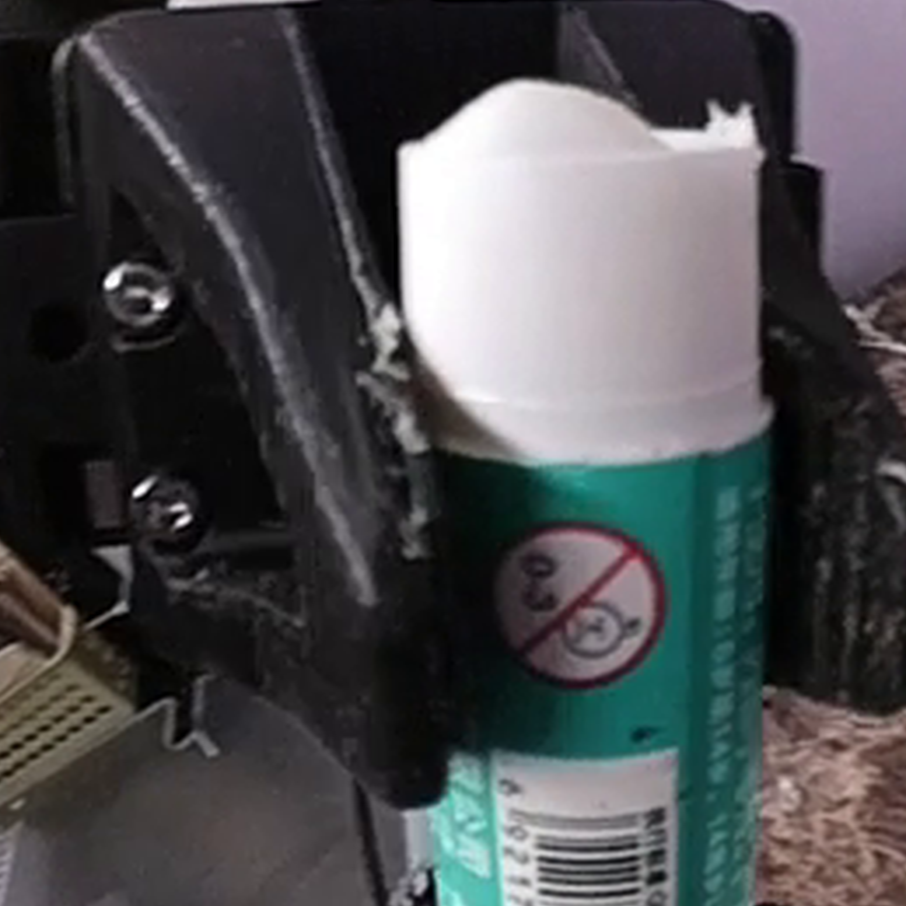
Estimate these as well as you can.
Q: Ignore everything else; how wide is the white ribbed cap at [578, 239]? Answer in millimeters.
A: 20 mm
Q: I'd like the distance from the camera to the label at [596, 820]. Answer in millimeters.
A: 67 mm
